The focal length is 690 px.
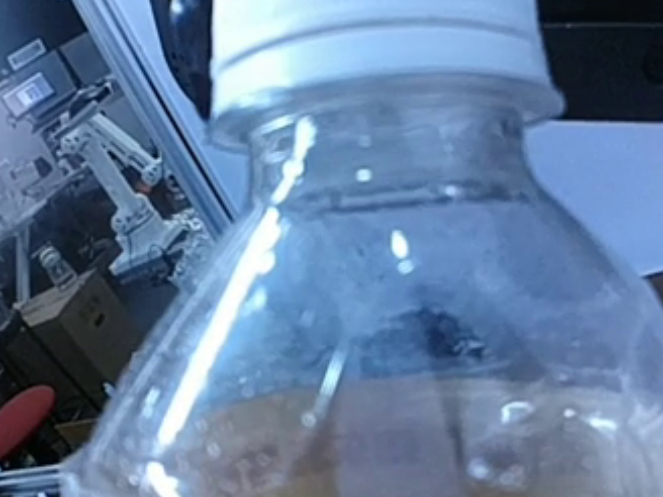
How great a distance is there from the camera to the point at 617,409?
0.188ft

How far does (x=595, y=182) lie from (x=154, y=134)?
1.600 ft

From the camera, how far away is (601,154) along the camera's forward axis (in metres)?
0.640

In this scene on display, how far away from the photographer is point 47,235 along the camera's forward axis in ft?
11.474

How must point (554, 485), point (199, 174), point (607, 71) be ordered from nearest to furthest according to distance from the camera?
point (554, 485) → point (607, 71) → point (199, 174)

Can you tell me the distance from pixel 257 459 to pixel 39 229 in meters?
3.765

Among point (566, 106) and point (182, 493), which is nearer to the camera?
point (182, 493)

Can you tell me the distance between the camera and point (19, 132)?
3.672 metres

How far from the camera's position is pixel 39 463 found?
197.3 cm

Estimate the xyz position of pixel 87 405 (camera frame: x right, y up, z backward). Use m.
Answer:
(-1.027, -0.627, -2.696)

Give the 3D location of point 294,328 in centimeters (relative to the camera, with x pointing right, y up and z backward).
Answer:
(-0.3, -0.7, -6.3)

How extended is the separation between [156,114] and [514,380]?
2.462ft

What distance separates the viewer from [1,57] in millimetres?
784

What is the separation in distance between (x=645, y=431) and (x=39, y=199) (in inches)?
153.17

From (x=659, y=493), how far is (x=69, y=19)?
89.6 cm

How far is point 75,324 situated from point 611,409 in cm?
295.9

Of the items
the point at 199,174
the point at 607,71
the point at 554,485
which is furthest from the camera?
the point at 199,174

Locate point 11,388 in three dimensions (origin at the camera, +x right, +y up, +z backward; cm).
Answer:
(-127.9, -52.1, -248.2)

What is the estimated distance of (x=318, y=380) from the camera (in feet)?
0.197

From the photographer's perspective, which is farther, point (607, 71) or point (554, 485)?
point (607, 71)

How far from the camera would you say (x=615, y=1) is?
0.376 ft

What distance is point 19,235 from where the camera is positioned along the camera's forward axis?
3.385 metres
